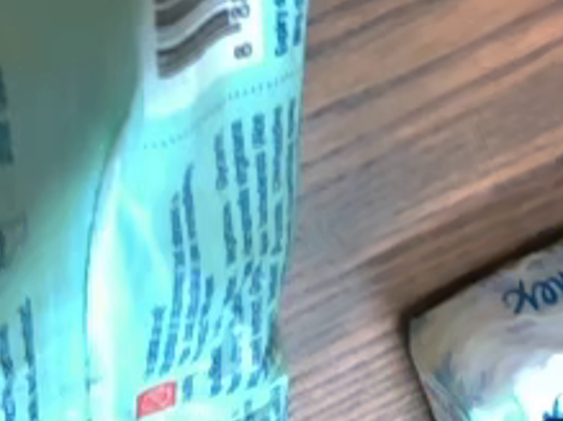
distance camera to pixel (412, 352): 0.150 m
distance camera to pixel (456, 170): 0.135 m
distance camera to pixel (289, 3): 0.084 m
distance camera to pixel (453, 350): 0.142 m
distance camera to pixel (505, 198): 0.144 m
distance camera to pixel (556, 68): 0.130 m
